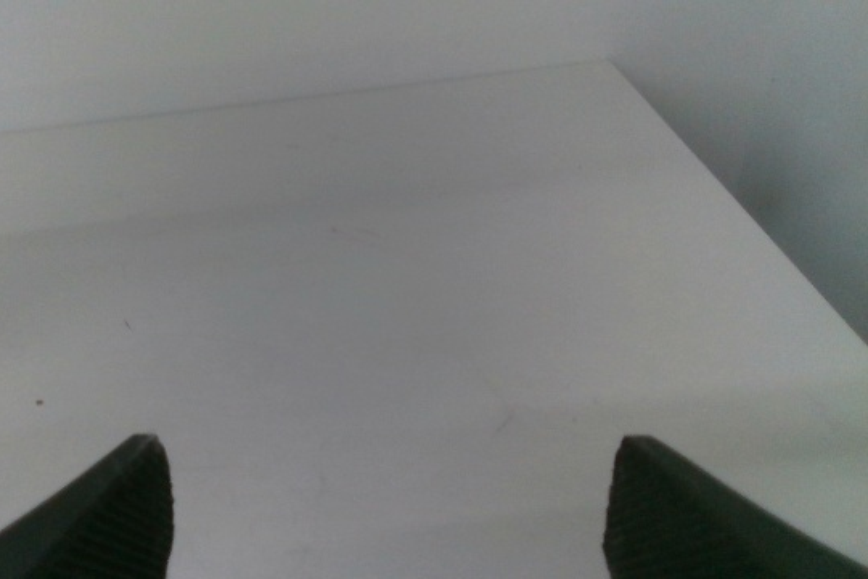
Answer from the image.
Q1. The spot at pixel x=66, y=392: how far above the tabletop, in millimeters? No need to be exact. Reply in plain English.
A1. Its height is 0 millimetres.

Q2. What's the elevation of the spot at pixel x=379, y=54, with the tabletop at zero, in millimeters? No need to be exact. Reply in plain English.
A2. It's 28 millimetres up.

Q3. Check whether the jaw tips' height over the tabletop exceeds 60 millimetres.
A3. Yes.

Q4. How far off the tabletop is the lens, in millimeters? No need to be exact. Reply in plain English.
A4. The camera is at 231 millimetres.

